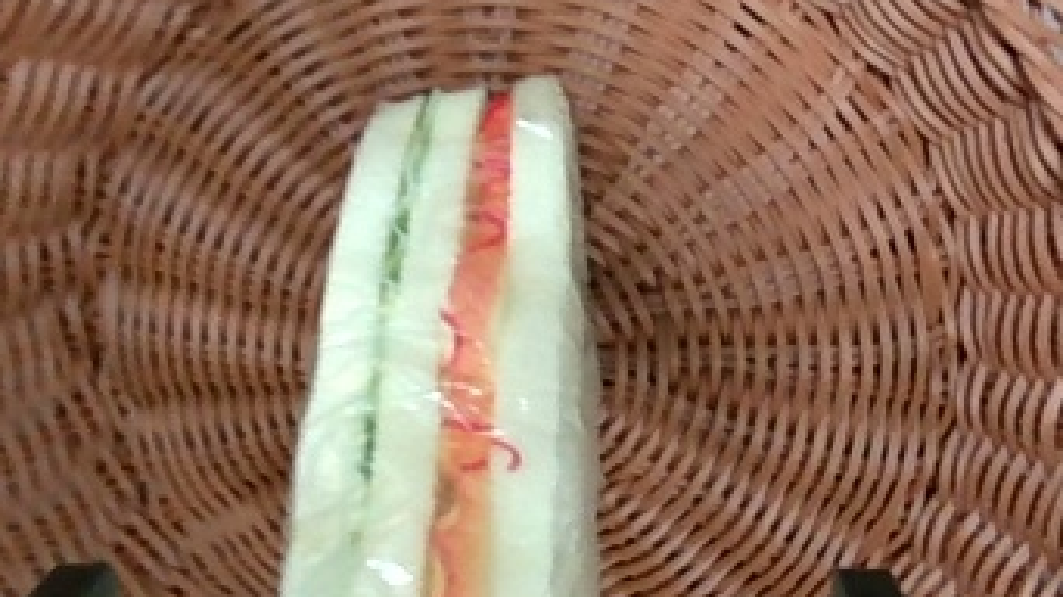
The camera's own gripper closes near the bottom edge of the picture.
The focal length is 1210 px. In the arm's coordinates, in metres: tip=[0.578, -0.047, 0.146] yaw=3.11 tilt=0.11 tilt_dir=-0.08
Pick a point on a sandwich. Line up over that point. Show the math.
Sandwich: pixel (439, 495)
Going straight down, the gripper lands at: (543, 431)
Gap right in the image ~ -0.018 m
Gap up in the image ~ -0.010 m
Image right, in the arm's axes = (cos(yaw), sin(yaw)) = (cos(3.11), sin(3.11)) = (-1.000, 0.032)
Image up, in the arm's axes = (-sin(yaw), cos(yaw)) = (-0.032, -1.000)
Move = gap right * image right + gap up * image up = -0.018 * (-1.000, 0.032) + (-0.010) * (-0.032, -1.000) = (0.018, 0.009) m
New position = tip + move = (0.578, -0.047) + (0.018, 0.009) = (0.596, -0.038) m
Distance to move = sqrt(0.018**2 + 0.009**2) = 0.02012 m
Lined up already (within 0.02 m)? 0.02012 >= 0.02, so no
